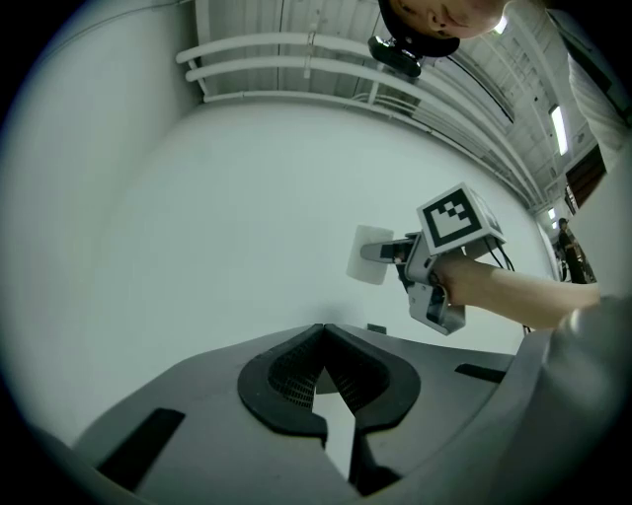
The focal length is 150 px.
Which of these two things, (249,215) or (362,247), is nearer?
(362,247)

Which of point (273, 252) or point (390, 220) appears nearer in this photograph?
point (273, 252)

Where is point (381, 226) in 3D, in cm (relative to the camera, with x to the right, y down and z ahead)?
(22.8, -9.0, 50.1)

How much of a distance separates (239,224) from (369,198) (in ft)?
1.54

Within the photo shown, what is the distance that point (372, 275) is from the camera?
25.6 centimetres

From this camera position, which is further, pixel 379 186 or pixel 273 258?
pixel 379 186

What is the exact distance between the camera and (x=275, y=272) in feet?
1.27

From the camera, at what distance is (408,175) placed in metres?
0.66

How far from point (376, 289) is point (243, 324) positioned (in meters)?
0.38

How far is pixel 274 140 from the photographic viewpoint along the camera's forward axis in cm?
59.5

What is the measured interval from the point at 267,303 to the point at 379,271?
0.911 ft

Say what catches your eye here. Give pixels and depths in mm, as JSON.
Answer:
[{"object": "roll", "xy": [368, 271], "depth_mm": 256}]

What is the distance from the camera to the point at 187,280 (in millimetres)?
336

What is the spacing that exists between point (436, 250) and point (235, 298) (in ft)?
1.37

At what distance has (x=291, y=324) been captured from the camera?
349mm

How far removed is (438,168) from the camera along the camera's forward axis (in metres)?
0.76

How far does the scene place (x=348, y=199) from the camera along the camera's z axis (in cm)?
52.0

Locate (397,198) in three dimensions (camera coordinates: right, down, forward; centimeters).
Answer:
(34.1, -22.5, 57.1)
